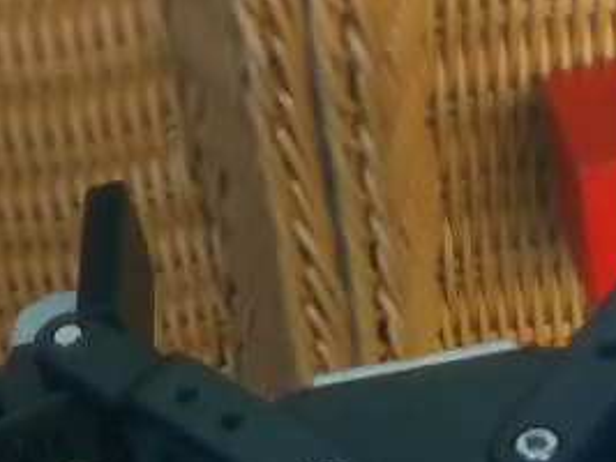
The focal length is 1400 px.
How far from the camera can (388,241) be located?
35.2 centimetres

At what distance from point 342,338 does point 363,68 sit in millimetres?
80

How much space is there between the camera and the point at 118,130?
15.40 inches

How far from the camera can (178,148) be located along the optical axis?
0.40m

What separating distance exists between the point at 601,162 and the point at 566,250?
0.244 ft

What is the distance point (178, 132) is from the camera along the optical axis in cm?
39.4

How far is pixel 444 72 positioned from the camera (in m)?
0.38

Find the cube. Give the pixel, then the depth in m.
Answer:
(594, 165), 0.346 m

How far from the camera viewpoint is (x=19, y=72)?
0.38 metres

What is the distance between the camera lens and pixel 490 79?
386 millimetres

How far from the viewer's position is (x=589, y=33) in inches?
14.93

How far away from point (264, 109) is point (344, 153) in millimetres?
22

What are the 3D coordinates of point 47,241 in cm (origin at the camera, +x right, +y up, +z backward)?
(-7.7, -0.3, -41.2)

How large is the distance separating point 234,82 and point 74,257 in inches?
4.03

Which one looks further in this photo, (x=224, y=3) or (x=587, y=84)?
(x=587, y=84)

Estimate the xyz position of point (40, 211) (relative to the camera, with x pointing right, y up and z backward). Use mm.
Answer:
(-78, 6, -406)
